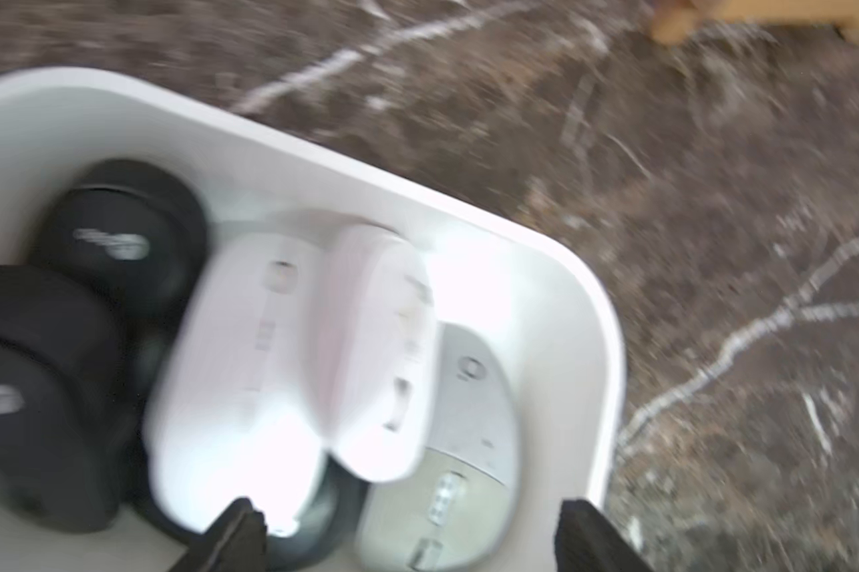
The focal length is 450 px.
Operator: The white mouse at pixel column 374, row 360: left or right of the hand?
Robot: Left
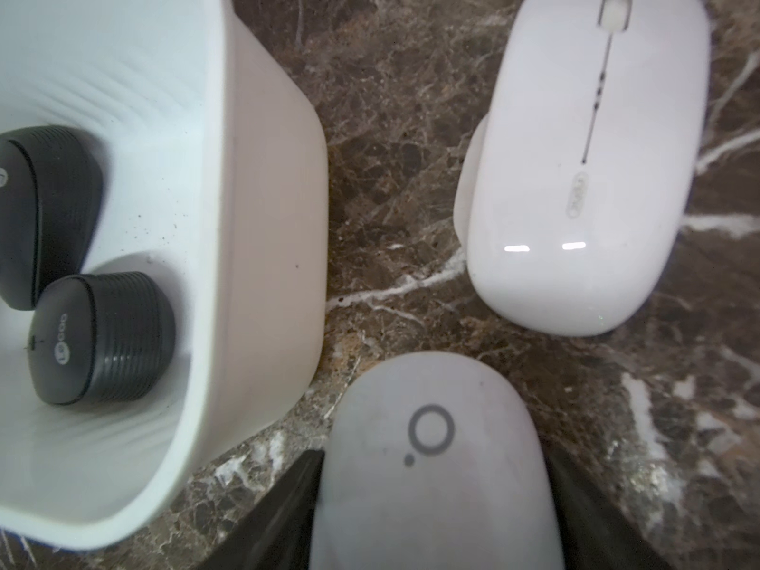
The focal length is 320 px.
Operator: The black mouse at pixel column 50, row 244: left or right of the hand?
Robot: Left
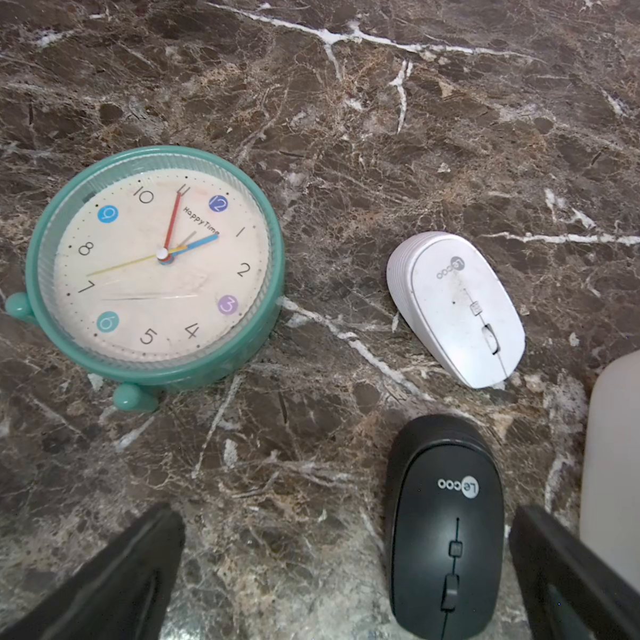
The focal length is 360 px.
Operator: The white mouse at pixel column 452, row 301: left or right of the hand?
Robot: Right
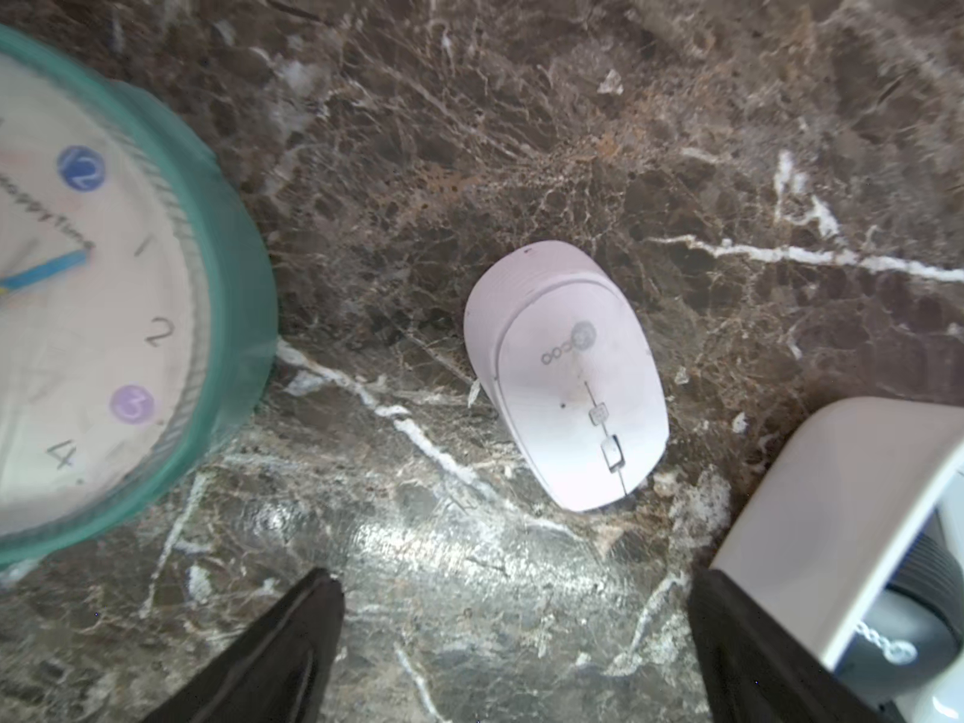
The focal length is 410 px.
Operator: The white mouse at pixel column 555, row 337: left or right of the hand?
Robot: Right
